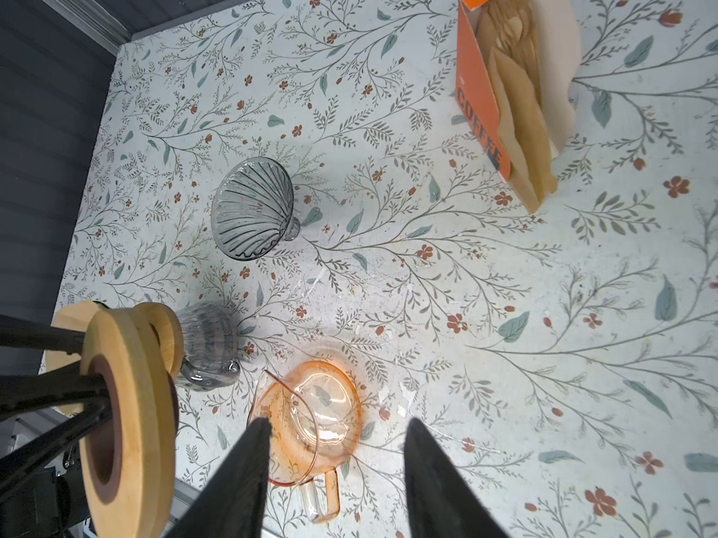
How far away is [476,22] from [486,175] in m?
0.129

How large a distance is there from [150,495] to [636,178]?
1.293ft

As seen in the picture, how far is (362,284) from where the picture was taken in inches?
13.89

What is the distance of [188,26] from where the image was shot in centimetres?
54.2

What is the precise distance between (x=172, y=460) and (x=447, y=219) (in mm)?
299

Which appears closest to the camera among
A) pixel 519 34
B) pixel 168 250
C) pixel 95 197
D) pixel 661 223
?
pixel 519 34

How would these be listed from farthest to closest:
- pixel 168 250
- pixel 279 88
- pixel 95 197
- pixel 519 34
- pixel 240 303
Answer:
1. pixel 95 197
2. pixel 168 250
3. pixel 279 88
4. pixel 240 303
5. pixel 519 34

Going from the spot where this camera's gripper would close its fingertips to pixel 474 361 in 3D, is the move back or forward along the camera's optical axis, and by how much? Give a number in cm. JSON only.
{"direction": "forward", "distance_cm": 20.8}

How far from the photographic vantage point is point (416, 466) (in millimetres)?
85

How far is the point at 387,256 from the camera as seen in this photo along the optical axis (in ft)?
1.142

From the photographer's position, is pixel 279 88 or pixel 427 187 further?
pixel 279 88

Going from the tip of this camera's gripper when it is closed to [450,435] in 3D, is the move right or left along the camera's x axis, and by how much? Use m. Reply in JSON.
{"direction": "right", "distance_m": 0.095}

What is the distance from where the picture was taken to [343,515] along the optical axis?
32.3cm

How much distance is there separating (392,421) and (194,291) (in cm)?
32.9

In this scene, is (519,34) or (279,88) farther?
(279,88)

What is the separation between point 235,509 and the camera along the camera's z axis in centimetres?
6.2

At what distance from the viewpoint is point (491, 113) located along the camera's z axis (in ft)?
0.885

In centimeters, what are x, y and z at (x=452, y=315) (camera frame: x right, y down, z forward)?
(9.3, 4.4, 31.6)

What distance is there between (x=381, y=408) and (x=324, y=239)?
193 millimetres

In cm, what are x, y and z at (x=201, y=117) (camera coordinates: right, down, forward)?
(-27.0, -24.2, 49.2)

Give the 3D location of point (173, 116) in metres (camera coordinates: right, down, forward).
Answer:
(-0.336, -0.259, 0.518)

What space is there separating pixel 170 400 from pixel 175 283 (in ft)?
1.321

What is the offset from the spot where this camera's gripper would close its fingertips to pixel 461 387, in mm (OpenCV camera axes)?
(106, 59, 208)

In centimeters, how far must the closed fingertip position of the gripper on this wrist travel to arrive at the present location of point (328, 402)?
26.6

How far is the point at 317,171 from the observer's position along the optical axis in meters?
0.397

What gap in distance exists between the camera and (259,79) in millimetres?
458
